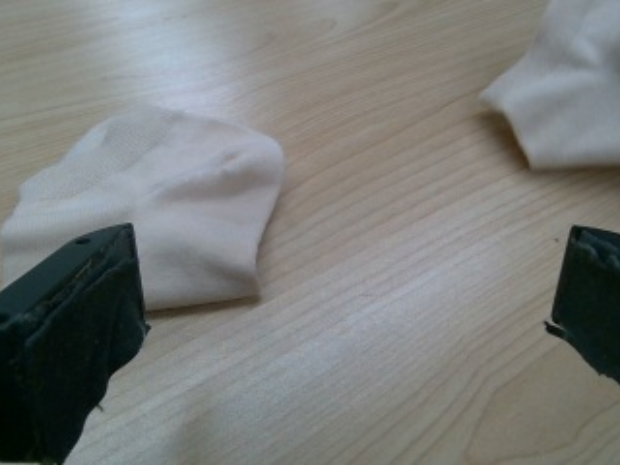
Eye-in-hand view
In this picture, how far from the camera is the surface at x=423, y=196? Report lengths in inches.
around 7.1 inches
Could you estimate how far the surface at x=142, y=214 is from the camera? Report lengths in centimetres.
around 14.5 centimetres
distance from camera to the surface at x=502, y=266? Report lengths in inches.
around 6.3 inches
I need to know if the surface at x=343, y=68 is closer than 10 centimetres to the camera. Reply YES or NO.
NO
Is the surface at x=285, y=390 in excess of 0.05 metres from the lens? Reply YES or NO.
YES
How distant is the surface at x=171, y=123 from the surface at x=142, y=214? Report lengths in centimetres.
around 4.7 centimetres
